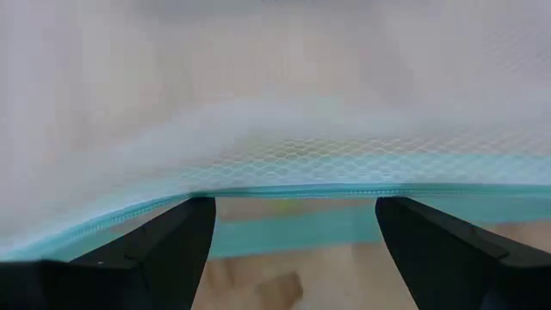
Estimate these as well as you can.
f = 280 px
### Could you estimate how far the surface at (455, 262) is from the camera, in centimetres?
The surface at (455, 262) sits about 6.8 cm away.

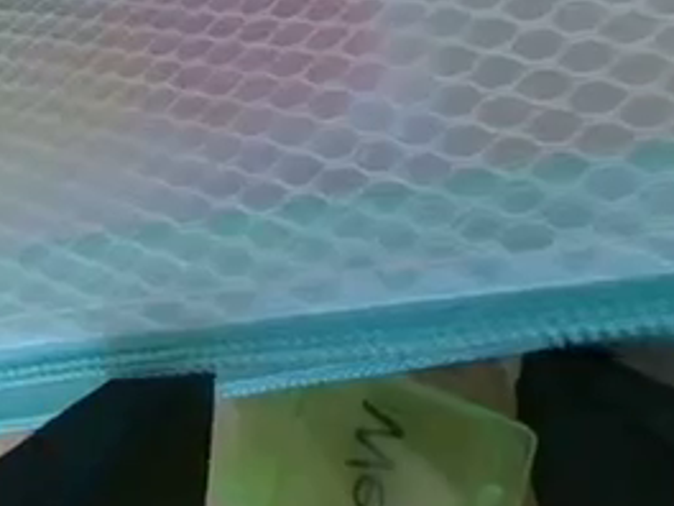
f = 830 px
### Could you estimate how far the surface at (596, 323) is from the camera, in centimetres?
The surface at (596, 323) sits about 8.4 cm away.

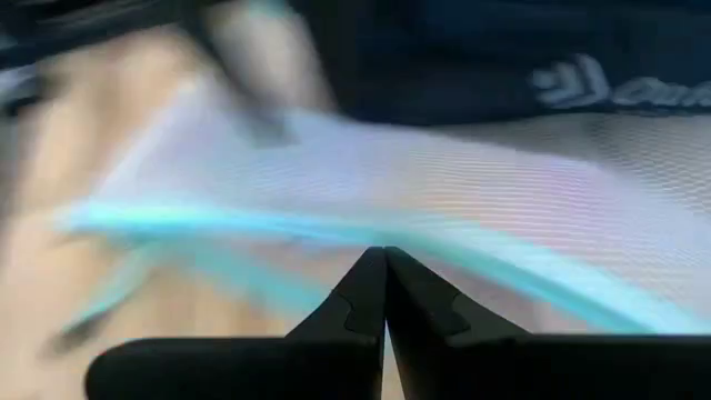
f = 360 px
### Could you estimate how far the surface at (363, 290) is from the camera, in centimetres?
The surface at (363, 290) sits about 7.4 cm away.

